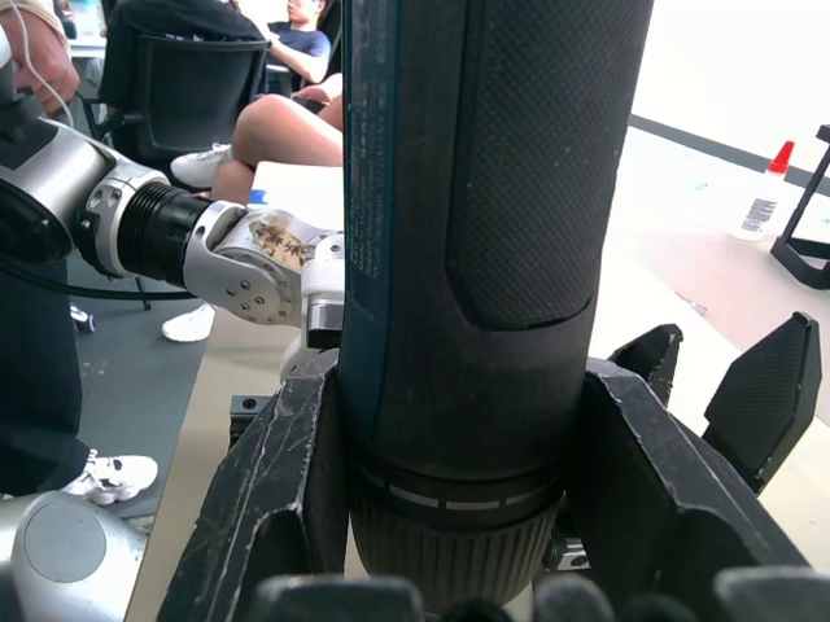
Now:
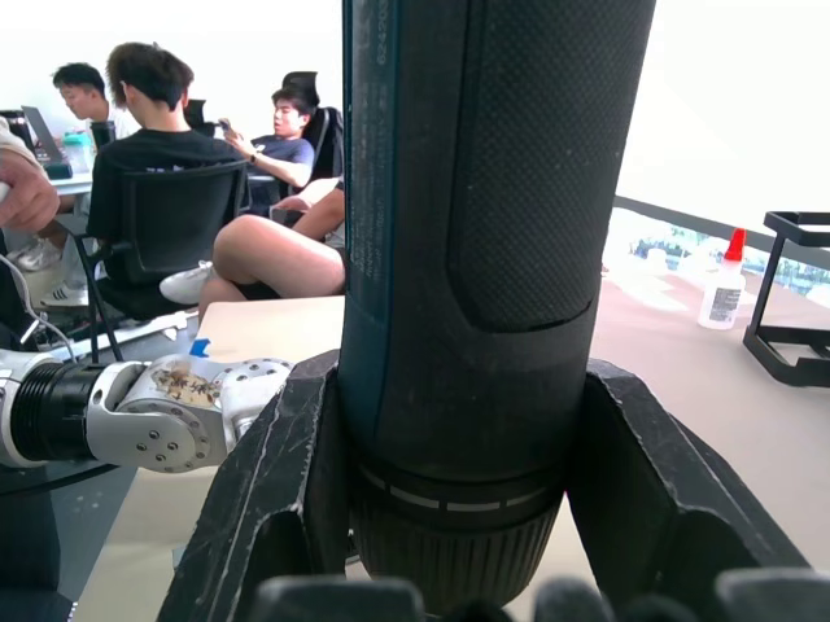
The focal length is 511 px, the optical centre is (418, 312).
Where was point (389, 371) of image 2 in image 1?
on the gripper
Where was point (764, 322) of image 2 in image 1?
[795, 234]
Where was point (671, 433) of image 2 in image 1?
on the gripper
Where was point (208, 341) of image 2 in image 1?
[264, 191]
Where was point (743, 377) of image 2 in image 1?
[771, 278]
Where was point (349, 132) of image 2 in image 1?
on the gripper
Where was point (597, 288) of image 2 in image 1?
on the gripper
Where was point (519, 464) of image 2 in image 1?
on the gripper
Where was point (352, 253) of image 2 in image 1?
on the gripper
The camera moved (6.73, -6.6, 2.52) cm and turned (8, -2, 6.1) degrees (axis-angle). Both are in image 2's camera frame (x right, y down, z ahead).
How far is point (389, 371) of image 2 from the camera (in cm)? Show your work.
Same point in image 1: it moves with the camera, so can't triangulate
Depth ≈ 6.7 cm
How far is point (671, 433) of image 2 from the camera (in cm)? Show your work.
Same point in image 1: it moves with the camera, so can't triangulate
Depth ≈ 6.5 cm
